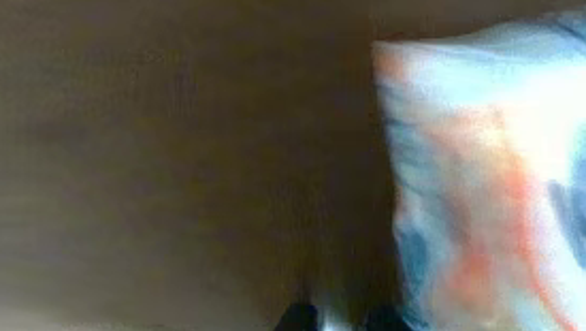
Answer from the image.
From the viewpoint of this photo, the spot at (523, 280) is 0.09 metres away.
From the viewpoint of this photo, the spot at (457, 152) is 0.09 metres away.
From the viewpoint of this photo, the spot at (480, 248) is 0.09 metres away.
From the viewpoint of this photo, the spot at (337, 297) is 0.10 metres away.
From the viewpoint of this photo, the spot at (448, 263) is 0.09 metres away.
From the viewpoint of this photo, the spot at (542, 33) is 0.08 metres away.
